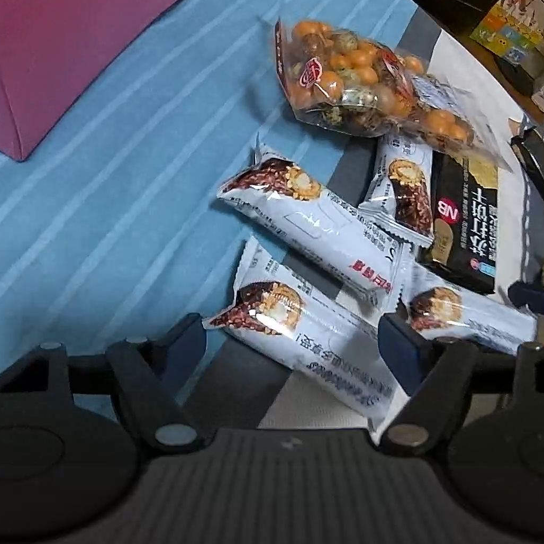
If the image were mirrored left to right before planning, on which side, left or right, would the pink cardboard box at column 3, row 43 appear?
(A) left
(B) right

B

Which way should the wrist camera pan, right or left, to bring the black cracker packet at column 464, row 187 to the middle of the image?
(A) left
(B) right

B

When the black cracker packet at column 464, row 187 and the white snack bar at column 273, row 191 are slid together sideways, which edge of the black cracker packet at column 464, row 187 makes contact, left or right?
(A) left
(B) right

A

